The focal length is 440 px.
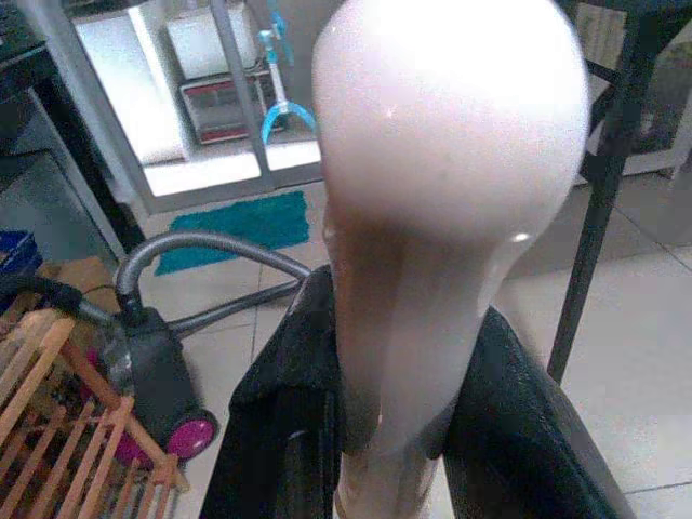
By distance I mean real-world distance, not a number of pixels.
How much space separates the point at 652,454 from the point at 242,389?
2.971 ft

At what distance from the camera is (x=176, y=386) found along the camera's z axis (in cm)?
82.7

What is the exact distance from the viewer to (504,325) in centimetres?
7.3

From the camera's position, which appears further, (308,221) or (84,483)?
(308,221)

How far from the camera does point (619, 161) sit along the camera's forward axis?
21.65 inches

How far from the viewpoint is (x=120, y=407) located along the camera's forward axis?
0.70 metres

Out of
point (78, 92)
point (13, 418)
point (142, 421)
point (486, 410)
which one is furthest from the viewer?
point (78, 92)

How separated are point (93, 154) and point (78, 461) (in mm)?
928

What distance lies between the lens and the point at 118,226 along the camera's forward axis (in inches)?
53.68

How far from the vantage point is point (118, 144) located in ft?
4.73

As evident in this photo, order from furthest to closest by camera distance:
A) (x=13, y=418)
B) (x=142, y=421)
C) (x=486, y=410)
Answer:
(x=142, y=421) > (x=13, y=418) > (x=486, y=410)

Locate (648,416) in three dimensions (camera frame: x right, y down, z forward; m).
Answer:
(0.534, 0.281, 0.780)

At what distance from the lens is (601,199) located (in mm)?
589

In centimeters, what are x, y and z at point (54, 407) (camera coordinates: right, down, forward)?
(-45.5, 22.7, 67.0)

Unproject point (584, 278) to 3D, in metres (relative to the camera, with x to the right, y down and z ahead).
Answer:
(0.361, 0.029, 0.673)

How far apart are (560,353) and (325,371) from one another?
82.5 cm

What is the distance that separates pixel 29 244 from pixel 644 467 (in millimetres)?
1179

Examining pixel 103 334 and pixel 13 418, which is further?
pixel 103 334

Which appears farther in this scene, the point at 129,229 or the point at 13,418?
the point at 129,229

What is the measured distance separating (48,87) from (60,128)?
0.10 metres

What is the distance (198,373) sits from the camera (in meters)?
1.00

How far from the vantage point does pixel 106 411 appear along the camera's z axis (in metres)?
0.69

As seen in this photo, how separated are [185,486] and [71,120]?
3.293 ft
